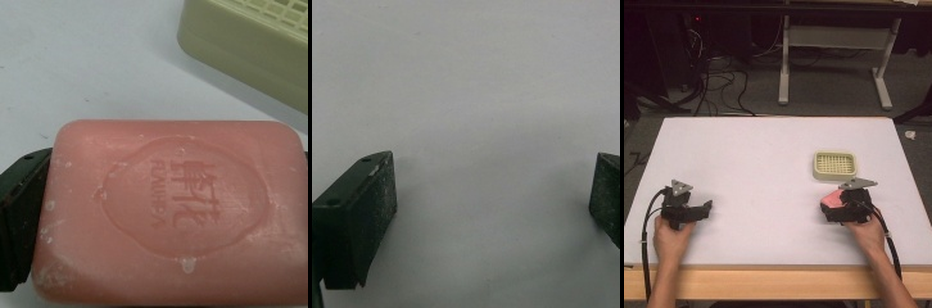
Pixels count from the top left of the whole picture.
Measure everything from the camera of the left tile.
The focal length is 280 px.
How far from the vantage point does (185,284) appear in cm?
6.2

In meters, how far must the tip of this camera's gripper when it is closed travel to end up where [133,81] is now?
0.056

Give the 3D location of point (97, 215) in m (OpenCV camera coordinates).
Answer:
(-0.014, 0.015, 0.068)

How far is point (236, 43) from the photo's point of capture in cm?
13.1

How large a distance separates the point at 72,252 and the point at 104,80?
0.100m

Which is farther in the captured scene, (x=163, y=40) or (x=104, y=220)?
(x=163, y=40)

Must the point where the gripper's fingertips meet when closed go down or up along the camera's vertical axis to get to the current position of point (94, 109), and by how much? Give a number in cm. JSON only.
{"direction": "up", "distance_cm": 2.8}

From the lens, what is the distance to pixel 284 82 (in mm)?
130

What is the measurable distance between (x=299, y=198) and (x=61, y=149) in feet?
0.216

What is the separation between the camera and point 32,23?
0.163m

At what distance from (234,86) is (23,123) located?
10.5cm

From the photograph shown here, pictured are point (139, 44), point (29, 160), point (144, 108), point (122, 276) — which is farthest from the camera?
point (139, 44)

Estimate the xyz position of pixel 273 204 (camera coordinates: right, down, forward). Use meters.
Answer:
(0.030, 0.013, 0.071)

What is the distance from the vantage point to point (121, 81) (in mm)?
143

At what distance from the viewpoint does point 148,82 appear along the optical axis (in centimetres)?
14.3

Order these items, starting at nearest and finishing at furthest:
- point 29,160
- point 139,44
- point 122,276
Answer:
point 122,276, point 29,160, point 139,44

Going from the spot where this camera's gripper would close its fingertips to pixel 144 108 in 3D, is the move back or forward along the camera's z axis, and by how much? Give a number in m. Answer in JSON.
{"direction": "forward", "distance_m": 0.023}

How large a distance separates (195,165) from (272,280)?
1.26 inches

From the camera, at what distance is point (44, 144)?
0.125 meters

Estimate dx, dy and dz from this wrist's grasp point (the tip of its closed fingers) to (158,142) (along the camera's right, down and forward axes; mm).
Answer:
(-5, -9, -35)

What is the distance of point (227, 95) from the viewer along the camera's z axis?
14.0 centimetres

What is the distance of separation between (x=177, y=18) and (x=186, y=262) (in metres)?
0.148

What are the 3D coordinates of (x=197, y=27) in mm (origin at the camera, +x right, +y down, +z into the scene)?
(21, -62, 138)

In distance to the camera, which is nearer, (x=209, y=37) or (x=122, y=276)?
(x=122, y=276)

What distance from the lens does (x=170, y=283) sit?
62 millimetres

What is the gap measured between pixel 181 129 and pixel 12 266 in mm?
56
